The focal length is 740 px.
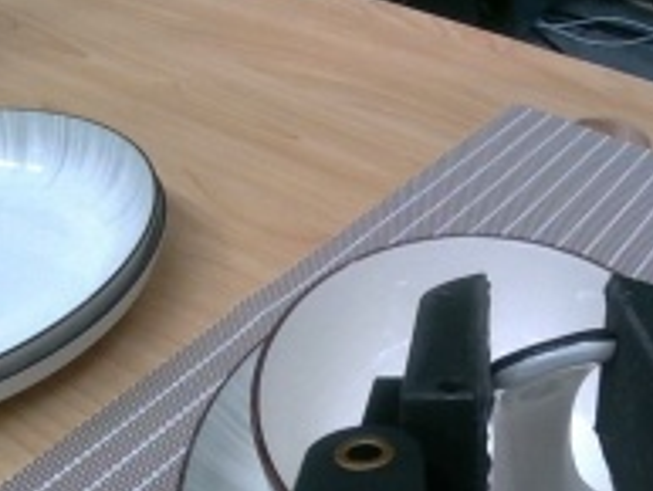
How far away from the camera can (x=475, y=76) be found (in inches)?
18.53

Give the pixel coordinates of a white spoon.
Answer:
[553,411]

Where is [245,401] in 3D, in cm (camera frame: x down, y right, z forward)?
(5.0, -2.5, 24.3)

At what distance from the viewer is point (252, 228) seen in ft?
1.179

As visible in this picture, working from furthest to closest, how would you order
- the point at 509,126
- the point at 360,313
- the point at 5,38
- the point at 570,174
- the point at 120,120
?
the point at 5,38
the point at 120,120
the point at 509,126
the point at 570,174
the point at 360,313

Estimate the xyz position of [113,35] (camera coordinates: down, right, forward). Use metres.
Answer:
(-0.139, -0.138, 0.542)

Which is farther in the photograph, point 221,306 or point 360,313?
point 221,306

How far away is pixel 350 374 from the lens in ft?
0.650

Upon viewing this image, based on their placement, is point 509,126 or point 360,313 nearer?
point 360,313

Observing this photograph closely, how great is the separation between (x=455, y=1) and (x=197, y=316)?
148.2cm

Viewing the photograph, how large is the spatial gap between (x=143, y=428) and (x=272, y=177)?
162mm

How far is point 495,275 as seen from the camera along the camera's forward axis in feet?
0.717

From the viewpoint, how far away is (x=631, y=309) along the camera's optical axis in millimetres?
88

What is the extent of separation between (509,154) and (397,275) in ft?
0.667

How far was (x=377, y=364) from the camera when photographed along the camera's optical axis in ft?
0.673

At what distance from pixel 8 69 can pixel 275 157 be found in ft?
0.667

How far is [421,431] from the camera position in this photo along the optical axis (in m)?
0.075

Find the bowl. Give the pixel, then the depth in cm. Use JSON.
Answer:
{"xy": [333, 323], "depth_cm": 20.6}

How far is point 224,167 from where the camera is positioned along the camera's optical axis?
0.404 meters
